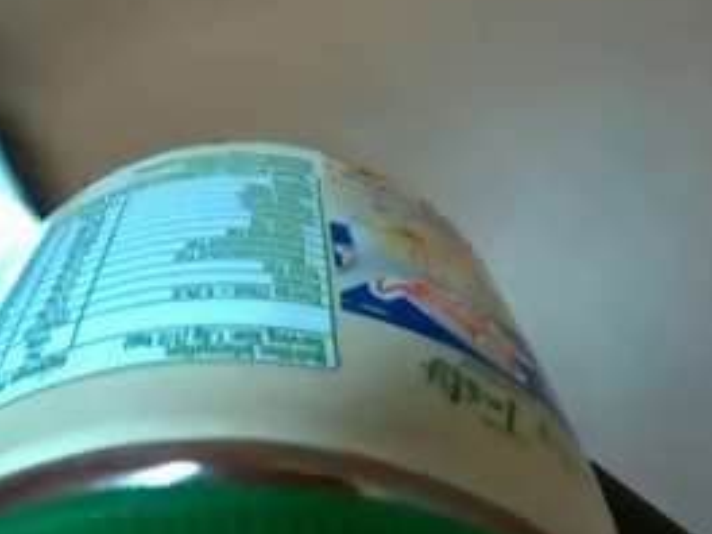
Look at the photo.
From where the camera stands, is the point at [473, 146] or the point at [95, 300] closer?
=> point at [95, 300]
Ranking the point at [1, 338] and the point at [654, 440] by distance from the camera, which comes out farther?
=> point at [654, 440]
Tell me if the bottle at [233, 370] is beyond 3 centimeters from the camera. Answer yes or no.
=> yes
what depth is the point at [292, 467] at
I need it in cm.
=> 6.2
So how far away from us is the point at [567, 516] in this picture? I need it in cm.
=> 7.1
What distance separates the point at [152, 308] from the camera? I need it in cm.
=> 7.7
